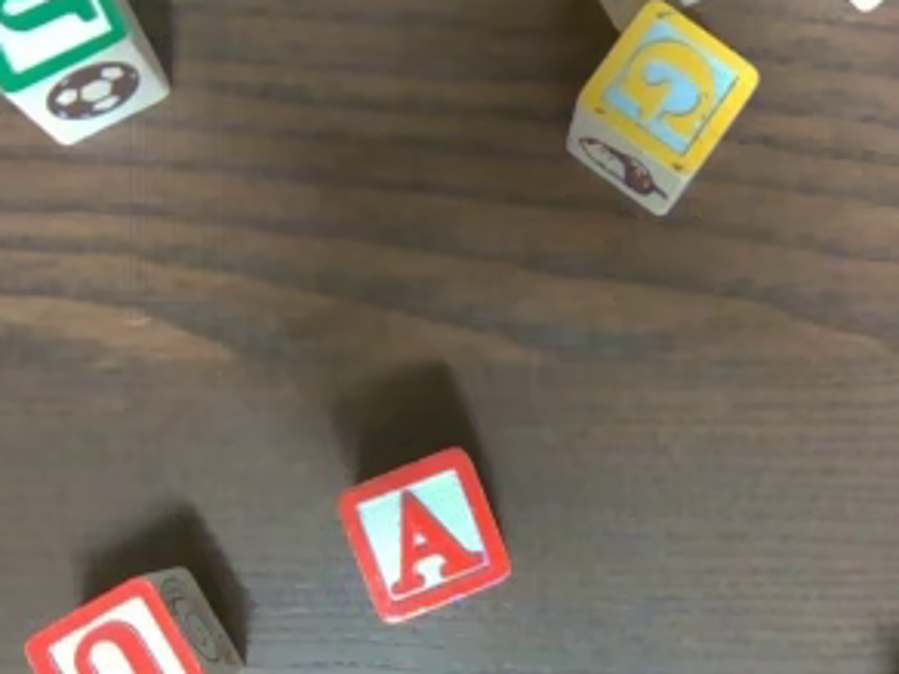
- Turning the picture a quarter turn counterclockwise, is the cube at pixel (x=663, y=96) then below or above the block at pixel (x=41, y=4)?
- above
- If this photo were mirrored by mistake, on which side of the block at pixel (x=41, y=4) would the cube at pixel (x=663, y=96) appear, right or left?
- left
